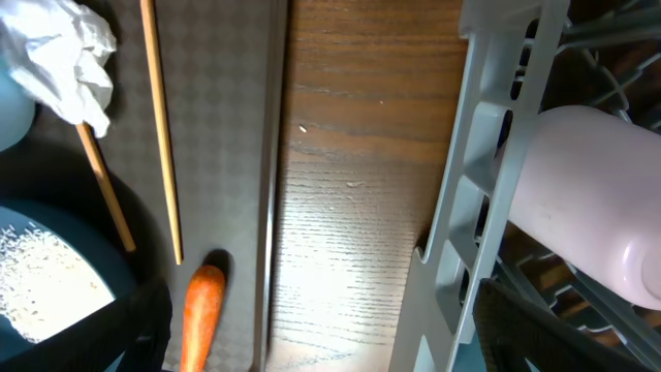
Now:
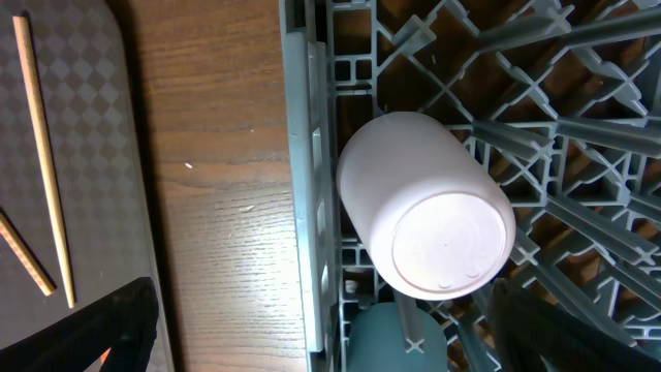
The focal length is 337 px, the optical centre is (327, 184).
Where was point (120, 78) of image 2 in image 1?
[251, 23]
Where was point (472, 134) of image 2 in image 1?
hidden
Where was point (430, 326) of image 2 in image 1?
hidden
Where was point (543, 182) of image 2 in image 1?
out of view
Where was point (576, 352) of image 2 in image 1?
on the gripper
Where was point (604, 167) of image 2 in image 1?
out of view
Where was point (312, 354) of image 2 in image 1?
[458, 346]
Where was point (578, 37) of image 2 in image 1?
out of view
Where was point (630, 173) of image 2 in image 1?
out of view
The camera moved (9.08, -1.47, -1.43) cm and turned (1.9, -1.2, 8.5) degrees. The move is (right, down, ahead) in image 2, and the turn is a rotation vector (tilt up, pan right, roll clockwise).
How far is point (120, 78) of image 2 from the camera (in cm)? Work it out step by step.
Same point in image 1: (251, 23)
Lens distortion: small
With the camera's turn undone = (251, 23) rotated by (-1.9, 1.2, -8.5) degrees = (238, 49)
Disparity in x = 238 - 120 = 118 px
Pixels from centre = 238 - 327 = -89 px
Depth = (focal length · move right - pixels from centre · move ahead) / disparity = (337 · 9.08 - (-89) · (-1.43)) / 118 = (3059.96 - 127.27) / 118 = 2932.69 / 118 = 24.9 cm
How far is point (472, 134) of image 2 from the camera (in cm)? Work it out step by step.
Same point in image 1: hidden, so can't triangulate
Estimated depth ≈ 21.9 cm
